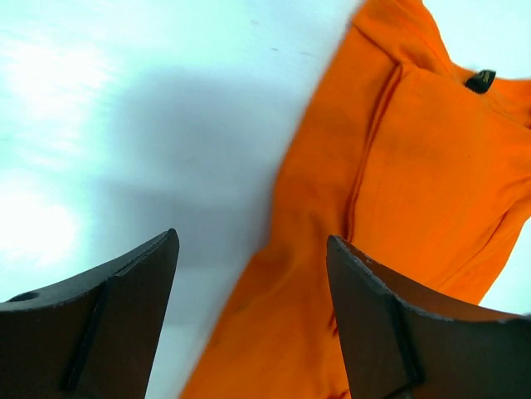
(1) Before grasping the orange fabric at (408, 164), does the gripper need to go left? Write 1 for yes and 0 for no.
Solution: 0
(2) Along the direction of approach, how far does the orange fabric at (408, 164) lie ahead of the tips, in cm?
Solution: 7.2 cm in the pointing direction.
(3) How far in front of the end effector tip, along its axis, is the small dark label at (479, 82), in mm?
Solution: Approx. 121 mm.
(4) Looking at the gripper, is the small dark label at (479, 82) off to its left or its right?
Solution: It's right for the small dark label at (479, 82).
